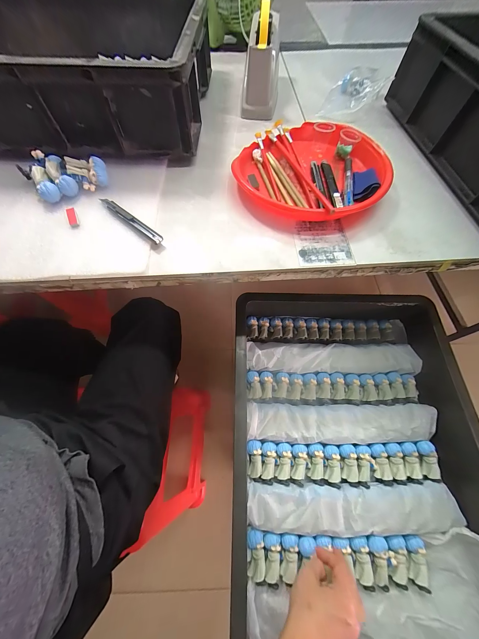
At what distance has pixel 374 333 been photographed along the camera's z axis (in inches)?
19.45

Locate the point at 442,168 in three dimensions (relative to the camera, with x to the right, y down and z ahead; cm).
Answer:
(36.6, -27.2, 39.6)

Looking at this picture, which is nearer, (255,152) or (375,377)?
(255,152)

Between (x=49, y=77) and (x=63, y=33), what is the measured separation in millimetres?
389

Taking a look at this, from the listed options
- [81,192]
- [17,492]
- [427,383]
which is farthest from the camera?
[427,383]

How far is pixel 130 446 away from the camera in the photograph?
0.36 meters

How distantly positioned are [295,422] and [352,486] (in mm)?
133

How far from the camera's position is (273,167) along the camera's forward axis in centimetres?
38.2

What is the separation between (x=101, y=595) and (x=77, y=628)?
0.03 m

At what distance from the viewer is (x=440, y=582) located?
343mm

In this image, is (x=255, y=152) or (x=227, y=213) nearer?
(x=227, y=213)

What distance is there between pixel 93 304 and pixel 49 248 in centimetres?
77.0

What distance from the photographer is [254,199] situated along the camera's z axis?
0.33 meters

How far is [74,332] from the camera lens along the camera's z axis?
59.3 centimetres

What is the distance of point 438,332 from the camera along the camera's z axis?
1.447ft

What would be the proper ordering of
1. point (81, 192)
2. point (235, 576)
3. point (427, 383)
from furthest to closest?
point (427, 383), point (81, 192), point (235, 576)

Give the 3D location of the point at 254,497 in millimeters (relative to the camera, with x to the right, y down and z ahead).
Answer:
(24, 293, 361)

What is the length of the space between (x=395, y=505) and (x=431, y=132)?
2.135 feet

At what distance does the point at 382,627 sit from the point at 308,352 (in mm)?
409

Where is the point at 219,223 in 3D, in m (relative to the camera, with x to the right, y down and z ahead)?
(-0.032, -0.150, 0.342)

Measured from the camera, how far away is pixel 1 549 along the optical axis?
0.468 ft

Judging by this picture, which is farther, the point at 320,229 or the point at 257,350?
the point at 257,350

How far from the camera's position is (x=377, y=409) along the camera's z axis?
0.42m
